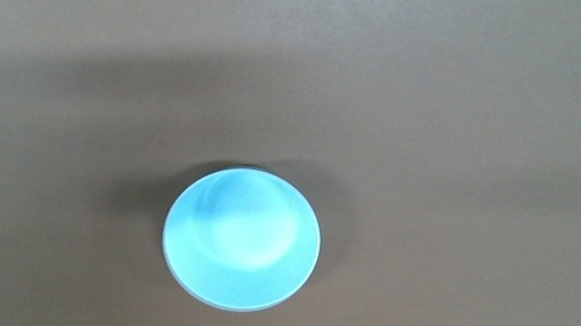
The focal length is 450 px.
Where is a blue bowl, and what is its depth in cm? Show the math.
Position in the image: (242, 233)
Opposite edges: (172, 205), (309, 274)
Size in pixels = √((309 - 172)² + (274 - 205)²) = 153 px
Physical size ≈ 12.1 cm
Distance = focal length × physical size / size in pixels = 450 × 12.1 / 153 = 35.6 cm
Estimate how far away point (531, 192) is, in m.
0.367
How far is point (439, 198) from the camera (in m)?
0.371
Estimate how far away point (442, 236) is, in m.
0.382
